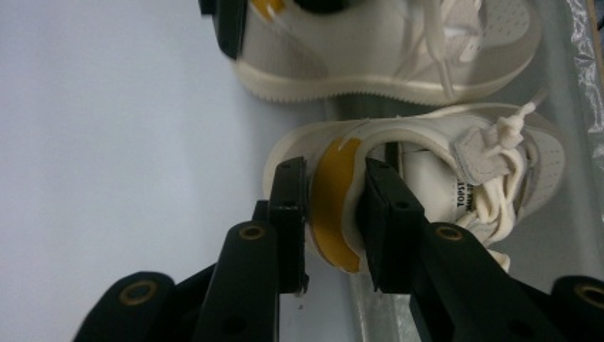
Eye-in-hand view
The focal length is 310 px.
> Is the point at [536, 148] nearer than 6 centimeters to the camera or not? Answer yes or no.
No.
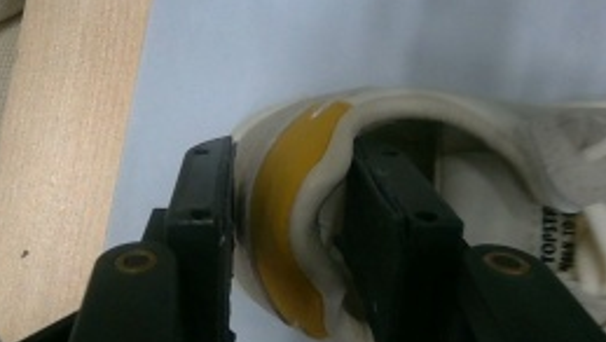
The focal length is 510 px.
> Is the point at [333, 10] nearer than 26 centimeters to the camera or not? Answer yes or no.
Yes.
